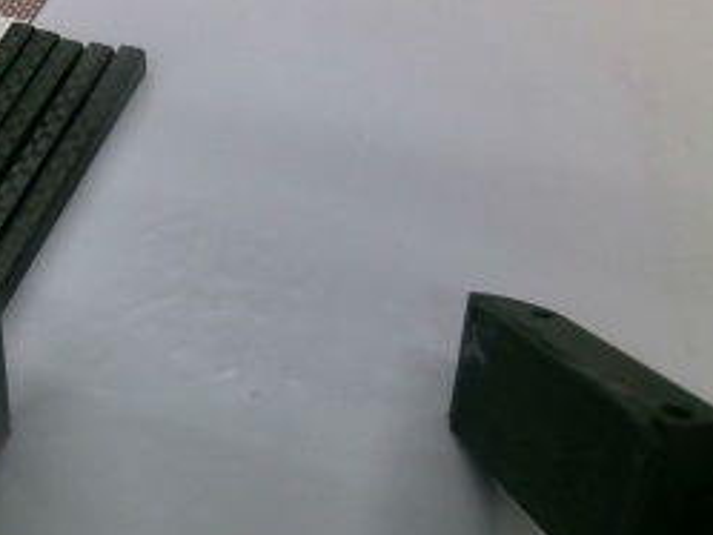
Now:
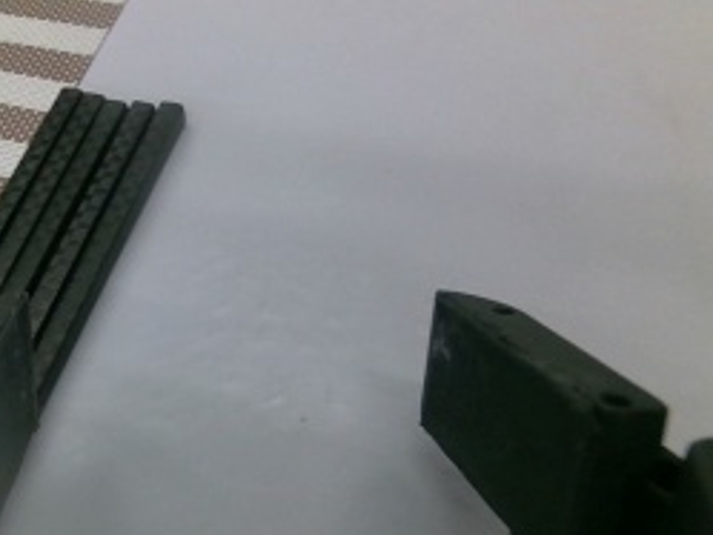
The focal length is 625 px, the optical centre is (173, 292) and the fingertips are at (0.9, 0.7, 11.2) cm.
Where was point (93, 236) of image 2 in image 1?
[35, 183]
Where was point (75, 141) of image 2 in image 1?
[23, 81]
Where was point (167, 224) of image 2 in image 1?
[120, 177]
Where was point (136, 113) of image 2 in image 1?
[92, 55]
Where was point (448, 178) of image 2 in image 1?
[425, 159]
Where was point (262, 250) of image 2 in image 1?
[222, 211]
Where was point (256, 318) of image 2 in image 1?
[213, 283]
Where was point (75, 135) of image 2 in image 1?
[24, 75]
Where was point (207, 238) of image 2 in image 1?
[163, 195]
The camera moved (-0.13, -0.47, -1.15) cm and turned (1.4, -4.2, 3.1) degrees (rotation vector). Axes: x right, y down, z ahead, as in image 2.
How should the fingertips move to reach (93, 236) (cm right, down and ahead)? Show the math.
Match in image 1: (35, 183)
Lens distortion: small
Without the rotation = (35, 183) rotated by (-1.4, 4.2, -3.1) degrees = (78, 206)
Shift in y = 206 − 236 = -30 px
Pixels from centre = 206 − 292 = -86 px
Depth = (focal length × move down − pixels from centre × move ahead) ÷ shift = (625 × (-0.47) − (-86) × (-1.15)) ÷ (-30) = (-293.75 − 98.9) ÷ (-30) = -392.65 ÷ (-30) = 13.1 cm
Right of the camera = (x − centre x) × depth ÷ focal length = (93 − 173) × 13.1 ÷ 625 = -1.7 cm
Down from the camera = (y − centre y) × depth ÷ focal length = (236 − 292) × 13.1 ÷ 625 = -1.2 cm
From the fingertips = (right, down, depth) − fingertips = (-1.7, -1.2, 13.1) − (0.9, 0.7, 11.2) = (-2.6, -1.9, 1.9) cm
If I closed now, would that point be between the fingertips? no
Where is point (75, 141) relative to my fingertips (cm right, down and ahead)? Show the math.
Match in image 1: (23, 81)
Lens distortion: small
Without the rotation = (23, 81) rotated by (-1.4, 4.2, -3.1) degrees = (61, 108)
Shift in y = 108 − 141 = -33 px
Pixels from centre = 108 − 292 = -184 px
Depth = (focal length × move down − pixels from centre × move ahead) ÷ shift = (625 × (-0.47) − (-184) × (-1.15)) ÷ (-33) = (-293.75 − 211.6) ÷ (-33) = -505.35 ÷ (-33) = 15.3 cm
Right of the camera = (x − centre x) × depth ÷ focal length = (75 − 173) × 15.3 ÷ 625 = -2.4 cm
Down from the camera = (y − centre y) × depth ÷ focal length = (141 − 292) × 15.3 ÷ 625 = -3.7 cm
From the fingertips = (right, down, depth) − fingertips = (-2.4, -3.7, 15.3) − (0.9, 0.7, 11.2) = (-3.3, -4.4, 4.1) cm
If I closed now, would that point be between the fingertips? no
